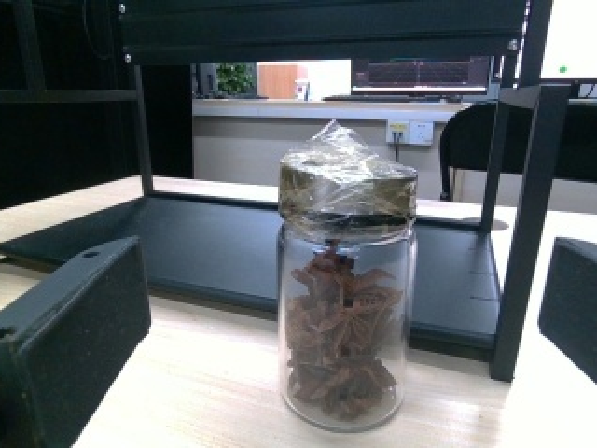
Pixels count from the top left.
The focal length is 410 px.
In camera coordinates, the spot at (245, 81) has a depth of 2202 mm.
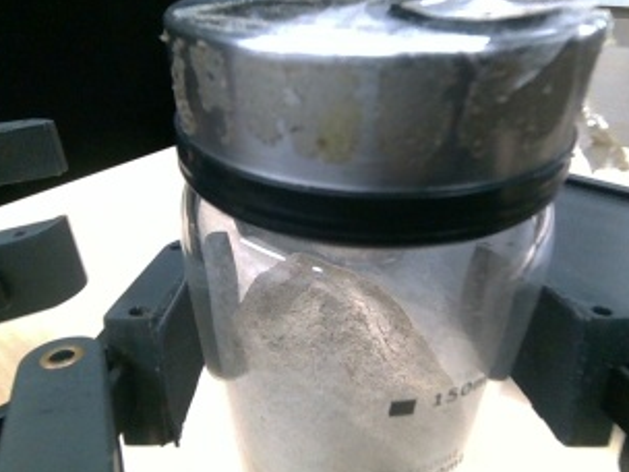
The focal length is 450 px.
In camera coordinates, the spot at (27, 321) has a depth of 212 mm.
